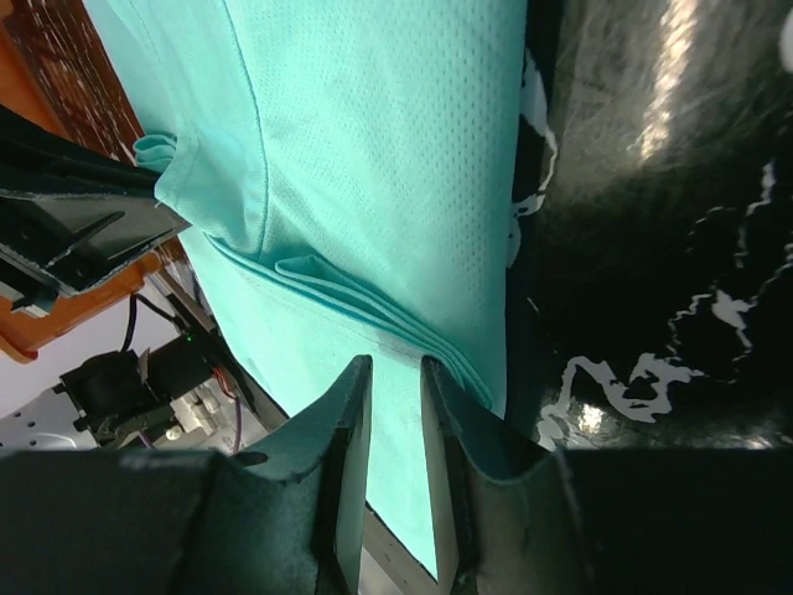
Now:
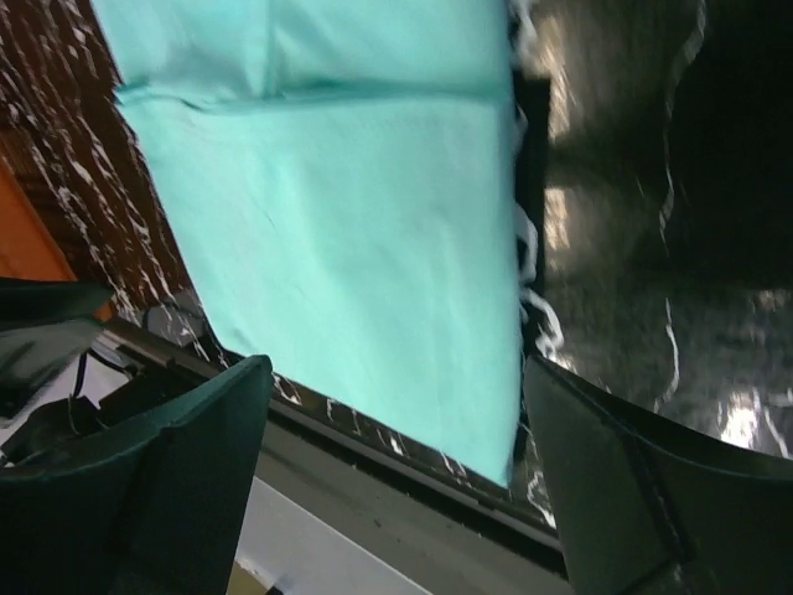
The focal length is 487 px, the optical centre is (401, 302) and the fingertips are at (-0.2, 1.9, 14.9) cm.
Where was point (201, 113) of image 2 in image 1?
[204, 236]
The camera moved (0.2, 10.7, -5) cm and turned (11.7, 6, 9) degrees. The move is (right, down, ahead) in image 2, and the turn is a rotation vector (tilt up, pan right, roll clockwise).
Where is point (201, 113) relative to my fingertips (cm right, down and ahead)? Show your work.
In image 1: (204, 236)
Lens distortion: small
Without the rotation = (204, 236) rotated by (-11.7, -6, -9) degrees = (141, 372)
Shift in y = 372 - 113 = 259 px
Pixels from centre = 372 - 302 = 70 px
Depth = (focal length * move down - pixels from centre * move ahead) / shift = (487 * 10.7 - 70 * (-5)) / 259 = (5210.9 - (-350)) / 259 = 5560.9 / 259 = 21.5 cm
Right of the camera ~ -8.9 cm
Down from the camera ~ -8.5 cm
Offset = (right, down, depth) - fingertips = (-8.9, -8.5, 21.5) - (-0.2, 1.9, 14.9) = (-8.7, -10.4, 6.6) cm
Between the fingers? no
